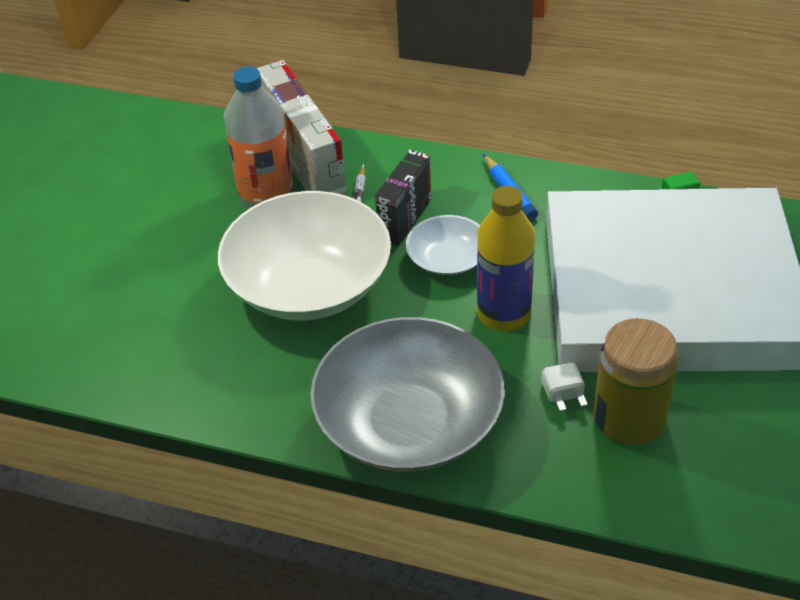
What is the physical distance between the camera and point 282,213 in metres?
1.364

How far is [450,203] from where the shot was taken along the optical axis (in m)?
1.422

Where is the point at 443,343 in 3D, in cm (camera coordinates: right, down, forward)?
(4.5, 4.5, 123.5)

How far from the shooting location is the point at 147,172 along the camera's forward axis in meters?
1.486

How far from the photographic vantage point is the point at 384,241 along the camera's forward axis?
131.0cm

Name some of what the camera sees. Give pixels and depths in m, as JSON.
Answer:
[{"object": "bottle", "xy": [257, 141], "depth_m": 1.348}, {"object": "bowl", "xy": [304, 254], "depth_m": 1.366}]

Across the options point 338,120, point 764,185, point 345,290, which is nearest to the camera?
point 345,290

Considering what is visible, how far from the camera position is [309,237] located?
1.371m

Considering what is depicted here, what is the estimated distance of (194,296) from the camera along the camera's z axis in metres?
1.335

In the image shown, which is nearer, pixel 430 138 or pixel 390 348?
pixel 390 348

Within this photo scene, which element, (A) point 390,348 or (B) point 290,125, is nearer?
(A) point 390,348

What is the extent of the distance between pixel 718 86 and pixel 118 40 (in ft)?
4.697

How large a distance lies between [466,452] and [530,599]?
0.916 ft

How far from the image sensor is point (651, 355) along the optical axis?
1098 millimetres

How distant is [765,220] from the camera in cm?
131.4

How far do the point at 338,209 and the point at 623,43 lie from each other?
1.675m

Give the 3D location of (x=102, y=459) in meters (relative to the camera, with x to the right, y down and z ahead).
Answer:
(-0.511, 0.274, 2.070)

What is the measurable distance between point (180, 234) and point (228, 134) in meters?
0.135
